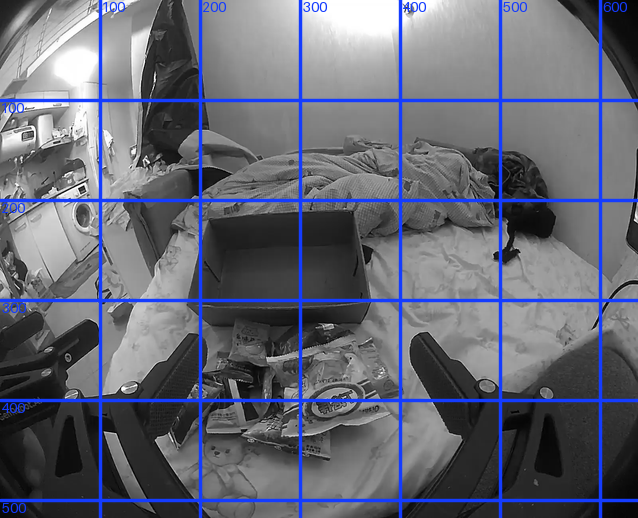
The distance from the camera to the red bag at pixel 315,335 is 12.4 in.
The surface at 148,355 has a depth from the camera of 13.8 in.
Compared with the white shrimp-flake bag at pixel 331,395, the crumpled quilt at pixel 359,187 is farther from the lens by 16.1 in.
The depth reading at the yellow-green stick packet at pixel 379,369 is 11.4 in.
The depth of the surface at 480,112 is 34.3 in.
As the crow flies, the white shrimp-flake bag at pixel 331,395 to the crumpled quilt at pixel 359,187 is 21.6 in.
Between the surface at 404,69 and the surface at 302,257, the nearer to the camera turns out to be the surface at 302,257.
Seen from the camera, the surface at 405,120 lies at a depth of 61.5 in.
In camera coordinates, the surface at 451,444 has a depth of 7.7 in.
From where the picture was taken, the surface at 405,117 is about 61.1 in away.
